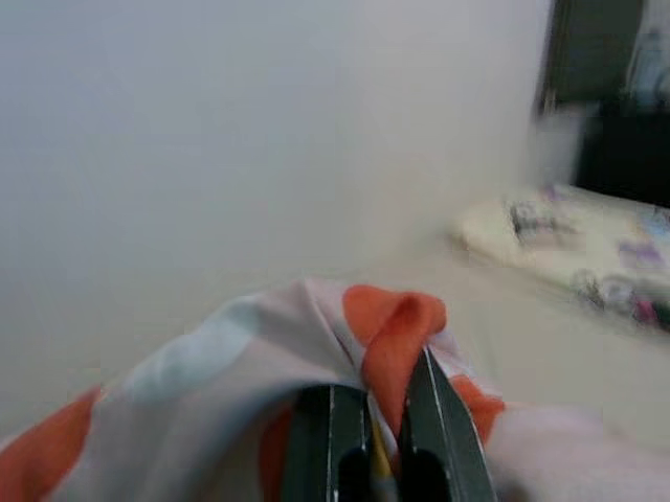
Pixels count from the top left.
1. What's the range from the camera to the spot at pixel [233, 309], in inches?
4.2
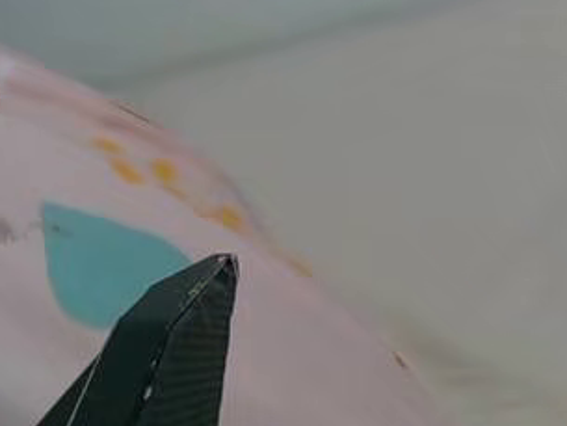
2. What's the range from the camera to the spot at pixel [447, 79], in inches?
33.5
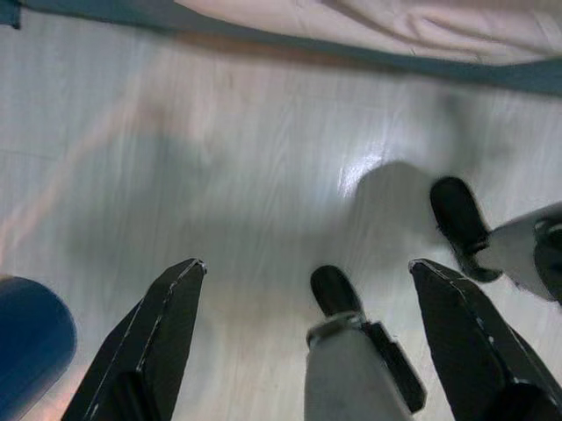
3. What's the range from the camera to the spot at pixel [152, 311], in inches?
3.2
